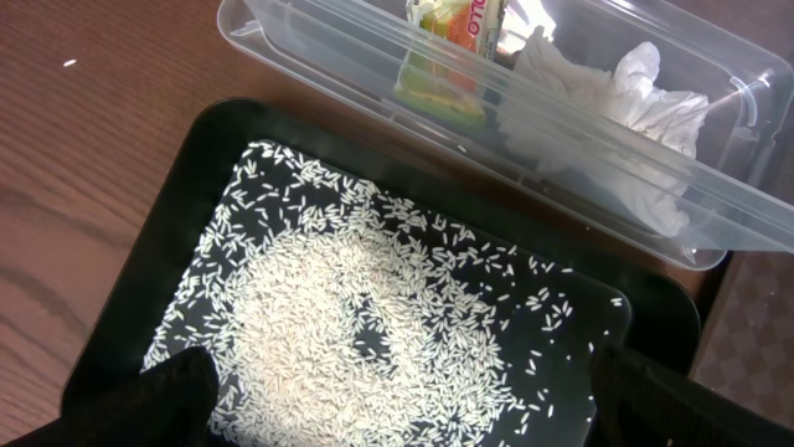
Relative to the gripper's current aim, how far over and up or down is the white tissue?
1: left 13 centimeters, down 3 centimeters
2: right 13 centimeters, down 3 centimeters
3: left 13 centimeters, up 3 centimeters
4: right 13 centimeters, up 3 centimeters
4
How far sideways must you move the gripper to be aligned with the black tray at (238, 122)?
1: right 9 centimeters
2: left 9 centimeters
2
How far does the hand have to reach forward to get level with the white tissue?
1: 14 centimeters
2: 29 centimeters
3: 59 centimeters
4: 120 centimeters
1
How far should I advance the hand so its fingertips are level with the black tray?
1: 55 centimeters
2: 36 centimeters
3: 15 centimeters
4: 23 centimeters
3
